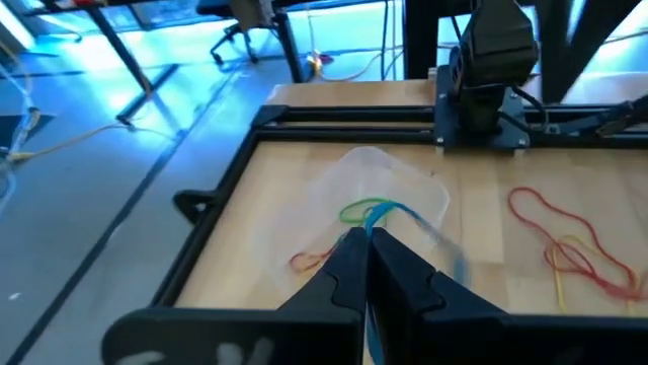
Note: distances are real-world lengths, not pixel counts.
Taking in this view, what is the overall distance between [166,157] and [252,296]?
2.001 metres

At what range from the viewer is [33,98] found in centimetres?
314.4

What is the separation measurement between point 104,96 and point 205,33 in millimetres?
1160

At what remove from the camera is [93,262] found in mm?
1655

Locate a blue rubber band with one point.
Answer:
(379, 209)

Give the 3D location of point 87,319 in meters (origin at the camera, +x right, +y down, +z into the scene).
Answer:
(-1.067, 0.596, 1.445)

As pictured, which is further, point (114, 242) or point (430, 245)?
point (114, 242)

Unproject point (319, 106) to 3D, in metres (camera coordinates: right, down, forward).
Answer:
(-0.014, -0.148, 0.613)

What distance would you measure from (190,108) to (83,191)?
899 millimetres

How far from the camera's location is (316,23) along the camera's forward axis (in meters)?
2.915

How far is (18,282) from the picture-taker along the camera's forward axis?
1.665 meters

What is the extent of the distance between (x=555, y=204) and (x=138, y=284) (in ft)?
5.461

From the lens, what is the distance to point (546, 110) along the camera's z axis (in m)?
0.470

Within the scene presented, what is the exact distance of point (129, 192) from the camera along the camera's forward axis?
1962mm

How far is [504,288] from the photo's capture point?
1.126ft

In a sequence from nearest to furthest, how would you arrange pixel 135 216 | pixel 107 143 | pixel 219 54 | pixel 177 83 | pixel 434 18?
pixel 434 18
pixel 135 216
pixel 107 143
pixel 177 83
pixel 219 54

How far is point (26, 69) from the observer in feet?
12.145

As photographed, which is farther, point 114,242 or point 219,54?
point 219,54
